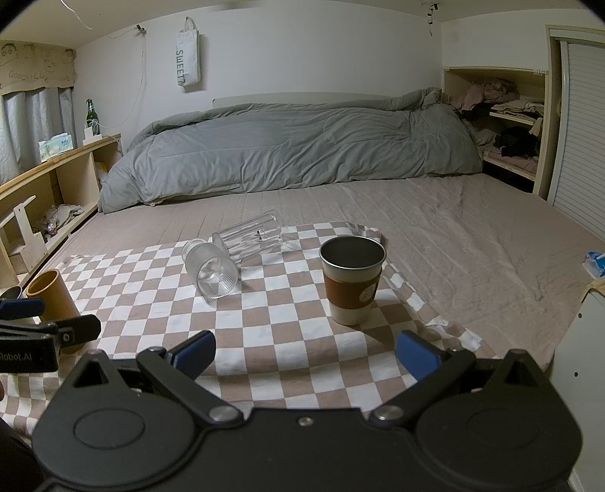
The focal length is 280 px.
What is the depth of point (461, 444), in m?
0.041
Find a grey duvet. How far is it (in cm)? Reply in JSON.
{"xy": [244, 147], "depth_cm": 109.3}
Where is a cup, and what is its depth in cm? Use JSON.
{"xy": [351, 260], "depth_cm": 34.3}
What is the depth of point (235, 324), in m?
0.380
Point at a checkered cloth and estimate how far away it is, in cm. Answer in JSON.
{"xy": [282, 352], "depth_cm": 34.2}
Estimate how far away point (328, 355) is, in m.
0.347
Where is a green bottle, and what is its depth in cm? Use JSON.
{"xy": [91, 118], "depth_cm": 102.8}
